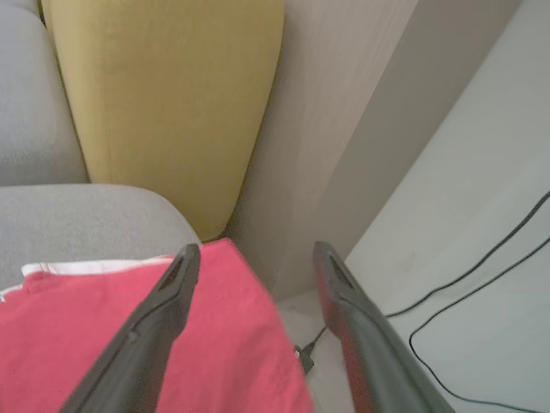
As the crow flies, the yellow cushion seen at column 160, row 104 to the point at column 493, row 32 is 0.532 m.
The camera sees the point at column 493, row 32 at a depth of 0.472 m.
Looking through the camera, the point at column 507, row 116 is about 0.496 m away.
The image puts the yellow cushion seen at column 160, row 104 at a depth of 0.439 m.
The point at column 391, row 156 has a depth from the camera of 0.566 m.
